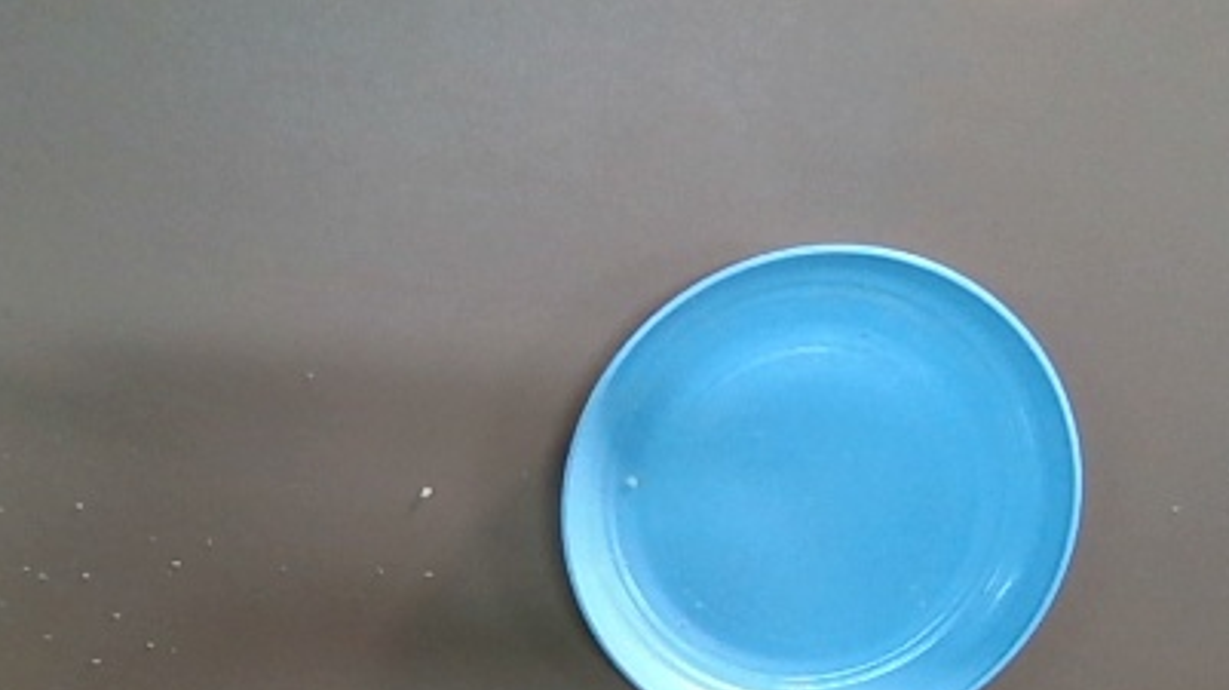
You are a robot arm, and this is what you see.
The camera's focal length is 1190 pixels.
**For horizontal centring in the photo, must the blue plate at (825, 473) travel left or right?**
Left

**With the gripper camera view in mind, would the blue plate at (825, 473) be narrower than 40 cm? Answer yes or no.**
Yes

